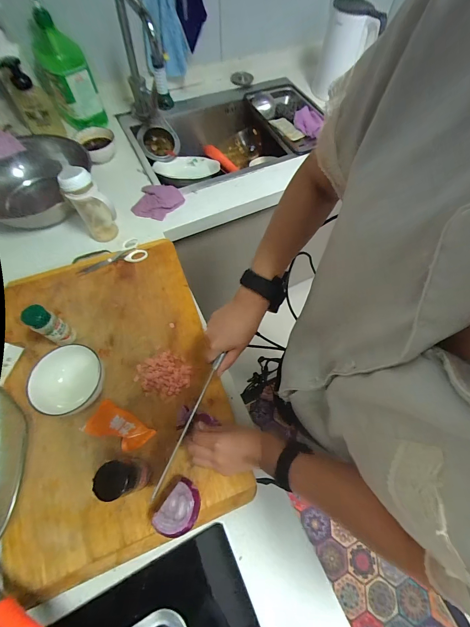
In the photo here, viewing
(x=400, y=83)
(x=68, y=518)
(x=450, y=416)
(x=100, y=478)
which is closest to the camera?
(x=450, y=416)

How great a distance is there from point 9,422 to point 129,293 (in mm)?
289

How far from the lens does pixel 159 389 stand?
1.704 feet

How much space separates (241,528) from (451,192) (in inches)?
20.23

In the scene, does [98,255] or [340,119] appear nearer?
[340,119]

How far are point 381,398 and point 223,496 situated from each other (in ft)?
1.128

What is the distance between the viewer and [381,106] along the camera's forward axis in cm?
19.8

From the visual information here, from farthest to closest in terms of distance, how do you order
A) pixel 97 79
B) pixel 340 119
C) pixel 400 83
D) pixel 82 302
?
pixel 97 79 > pixel 82 302 > pixel 340 119 > pixel 400 83

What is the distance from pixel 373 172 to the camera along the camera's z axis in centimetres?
21.5

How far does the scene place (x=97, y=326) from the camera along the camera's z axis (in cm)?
57.9

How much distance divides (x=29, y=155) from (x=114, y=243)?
307 mm

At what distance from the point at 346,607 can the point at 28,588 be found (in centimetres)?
106.8

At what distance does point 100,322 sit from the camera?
581 mm

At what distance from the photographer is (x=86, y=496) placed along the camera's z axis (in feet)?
1.448

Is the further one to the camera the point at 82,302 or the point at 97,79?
the point at 97,79

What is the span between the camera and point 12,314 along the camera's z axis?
59.0 centimetres

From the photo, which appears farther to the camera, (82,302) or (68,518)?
(82,302)

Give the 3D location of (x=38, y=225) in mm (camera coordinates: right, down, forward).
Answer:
(-449, -205, 666)

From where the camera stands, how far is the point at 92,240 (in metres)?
0.692

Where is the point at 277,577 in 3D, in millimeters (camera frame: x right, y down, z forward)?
(62, 378, 419)

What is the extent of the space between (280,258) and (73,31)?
834 millimetres

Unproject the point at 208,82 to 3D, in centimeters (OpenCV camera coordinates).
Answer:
(-8.4, -76.1, 91.1)

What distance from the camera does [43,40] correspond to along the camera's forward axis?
704 mm
